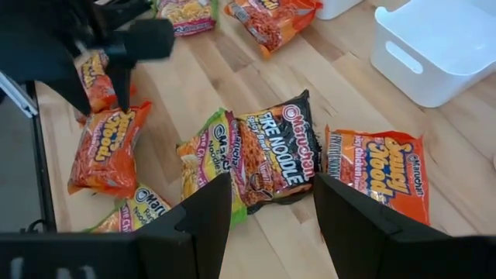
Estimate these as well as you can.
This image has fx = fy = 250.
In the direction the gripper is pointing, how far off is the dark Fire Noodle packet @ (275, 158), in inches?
7.4 in
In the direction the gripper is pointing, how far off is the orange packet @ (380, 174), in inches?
5.6 in
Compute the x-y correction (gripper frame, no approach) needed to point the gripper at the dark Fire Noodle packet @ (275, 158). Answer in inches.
0.7 in right, 2.9 in down
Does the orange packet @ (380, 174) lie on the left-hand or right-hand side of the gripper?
Right
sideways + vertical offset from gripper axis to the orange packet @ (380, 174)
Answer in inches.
5.0 in right, 2.9 in down
